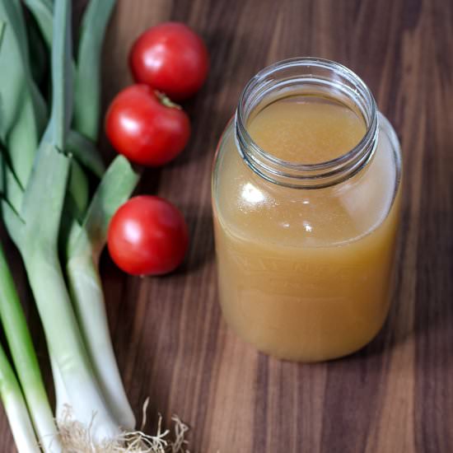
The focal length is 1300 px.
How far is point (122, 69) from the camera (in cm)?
102.5
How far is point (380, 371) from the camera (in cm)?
89.3
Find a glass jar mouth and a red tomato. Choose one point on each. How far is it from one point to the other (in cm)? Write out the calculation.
Glass jar mouth: at (309, 81), depth ≈ 79.7 cm
Red tomato: at (147, 126), depth ≈ 94.2 cm
Difference in the image plane ≈ 11.0 cm
Depth difference = 94.2 - 79.7 = 14.5 cm
Distance = √(difference in the image plane² + depth difference²) = √(11.0² + 14.5²) = 18.2 cm
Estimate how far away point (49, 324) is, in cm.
87.8
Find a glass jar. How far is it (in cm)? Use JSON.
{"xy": [306, 221], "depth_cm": 77.1}
